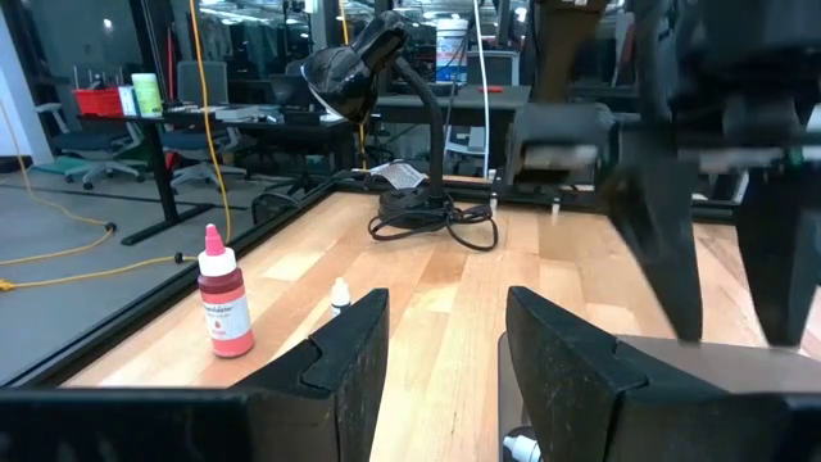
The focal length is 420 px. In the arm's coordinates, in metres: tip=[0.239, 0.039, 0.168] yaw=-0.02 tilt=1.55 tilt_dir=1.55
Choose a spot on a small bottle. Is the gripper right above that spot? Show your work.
Small bottle: at (221, 286)
Going straight down, the gripper lands: below the image
Error right in the image: about -0.167 m
Error up in the image: about 0.206 m
Image right, in the arm's axes = (cos(yaw), sin(yaw)) = (cos(-0.02), sin(-0.02)) = (1.000, -0.020)
Image up, in the arm's axes = (-sin(yaw), cos(yaw)) = (0.020, 1.000)
Move = error right * image right + error up * image up = -0.167 * (1.000, -0.020) + 0.206 * (0.020, 1.000) = (-0.163, 0.209) m
Goal = tip + move = (0.239, 0.039) + (-0.163, 0.209) = (0.076, 0.248) m
Distance to move = sqrt((-0.163)^2 + 0.209^2) = 0.265 m
Lined up (within 0.02 m)? 0.265 >= 0.02, so no
